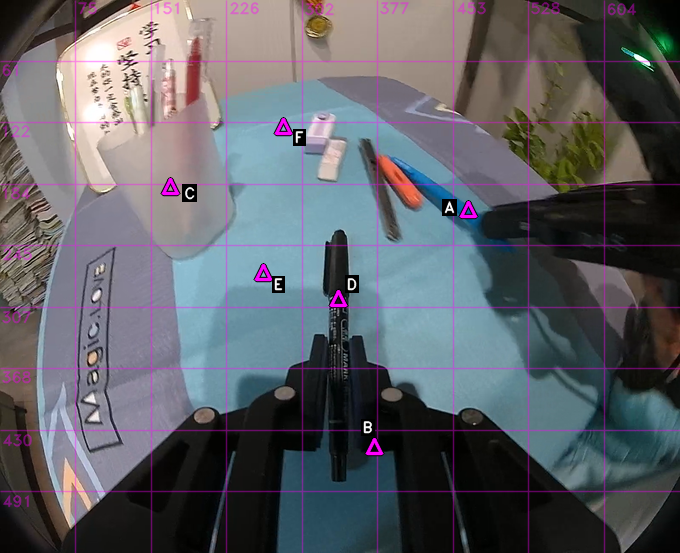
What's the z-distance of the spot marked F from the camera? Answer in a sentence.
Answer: The camera sees the spot marked F at a depth of 262 mm.
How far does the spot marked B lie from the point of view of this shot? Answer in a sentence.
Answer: Along the camera's viewing axis, the spot marked B is 64 mm out.
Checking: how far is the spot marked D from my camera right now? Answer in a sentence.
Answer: Relative to the camera, the spot marked D sits at a depth of 128 mm.
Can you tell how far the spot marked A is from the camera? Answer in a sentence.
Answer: The estimated depth of the spot marked A from the camera is 171 mm.
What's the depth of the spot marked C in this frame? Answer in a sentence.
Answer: The distance from the camera to the spot marked C is 115 mm.
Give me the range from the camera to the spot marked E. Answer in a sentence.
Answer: Along the camera's viewing axis, the spot marked E is 154 mm out.
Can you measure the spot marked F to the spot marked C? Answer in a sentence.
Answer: In the real scene, the spot marked F and the spot marked C are separated by 196 mm, point to point.
